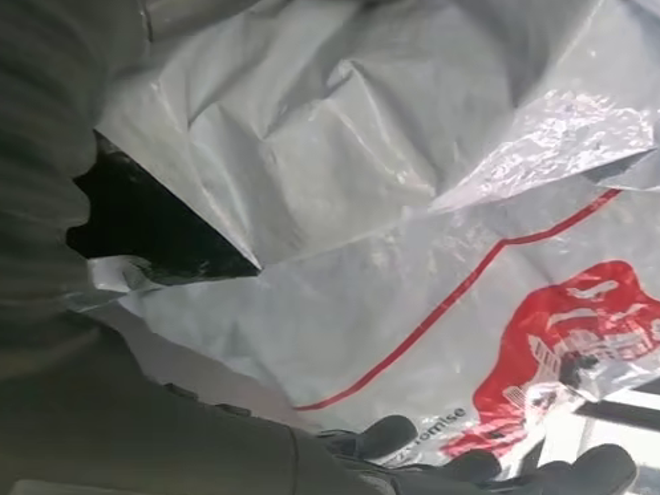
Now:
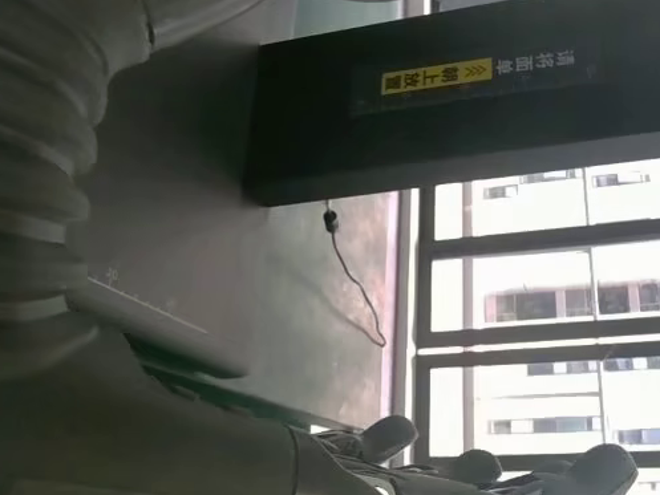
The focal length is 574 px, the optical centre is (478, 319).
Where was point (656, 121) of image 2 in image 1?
out of view
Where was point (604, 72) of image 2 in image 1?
out of view
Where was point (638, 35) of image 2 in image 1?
out of view
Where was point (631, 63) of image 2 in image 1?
out of view
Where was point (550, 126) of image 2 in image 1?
out of view
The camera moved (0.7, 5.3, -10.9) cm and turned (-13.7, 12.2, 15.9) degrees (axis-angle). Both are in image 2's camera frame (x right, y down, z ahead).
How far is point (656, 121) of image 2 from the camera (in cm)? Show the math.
Same point in image 1: out of view, so can't triangulate
Depth by eye ≈ 37.5 cm
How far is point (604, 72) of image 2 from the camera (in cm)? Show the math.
Same point in image 1: out of view, so can't triangulate
Depth by eye ≈ 39.2 cm
